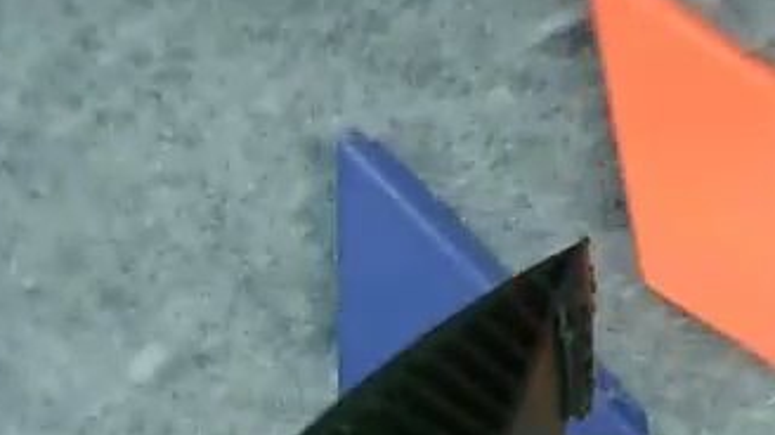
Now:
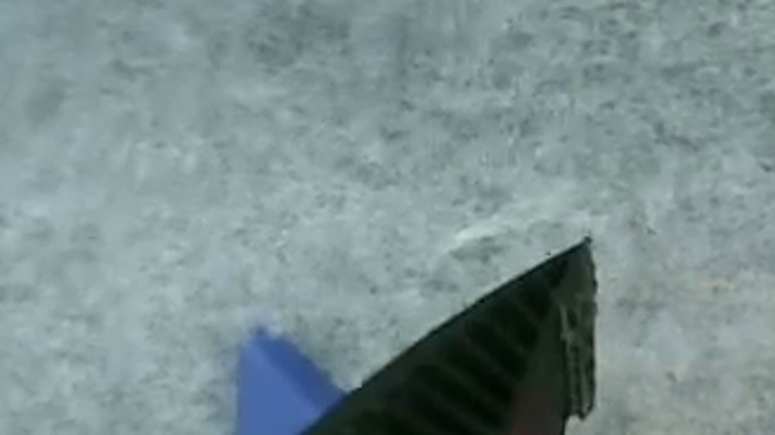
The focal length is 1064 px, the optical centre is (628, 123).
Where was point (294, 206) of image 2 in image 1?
[382, 8]
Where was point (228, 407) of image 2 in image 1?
[326, 224]
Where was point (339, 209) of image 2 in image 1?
[426, 7]
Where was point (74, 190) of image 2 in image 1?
[167, 6]
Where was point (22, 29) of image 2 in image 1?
out of view
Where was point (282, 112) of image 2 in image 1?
out of view
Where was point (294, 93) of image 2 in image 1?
out of view
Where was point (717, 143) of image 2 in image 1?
out of view
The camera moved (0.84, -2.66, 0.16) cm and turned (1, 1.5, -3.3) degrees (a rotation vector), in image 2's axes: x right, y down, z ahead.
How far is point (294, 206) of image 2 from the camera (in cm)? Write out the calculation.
Same point in image 1: (382, 8)
Lens distortion: small
Without the rotation = (382, 8) rotated by (-1, -1.5, 3.3) degrees = (360, 11)
Shift in y = 11 - 206 = -195 px
Pixels from centre = 11 - 123 = -112 px
Depth = (focal length * move down - pixels from centre * move ahead) / shift = (1064 * (-2.66) - (-112) * 0.16) / (-195) = (-2830.24 - (-17.92)) / (-195) = -2812.32 / (-195) = 14.4 cm
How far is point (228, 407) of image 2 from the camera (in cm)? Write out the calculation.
Same point in image 1: (326, 224)
Lens distortion: small
Without the rotation = (326, 224) rotated by (-1, -1.5, 3.3) degrees = (289, 225)
Shift in y = 225 - 407 = -182 px
Pixels from centre = 225 - 123 = 102 px
Depth = (focal length * move down - pixels from centre * move ahead) / shift = (1064 * (-2.66) - 102 * 0.16) / (-182) = (-2830.24 - 16.32) / (-182) = -2846.56 / (-182) = 15.6 cm
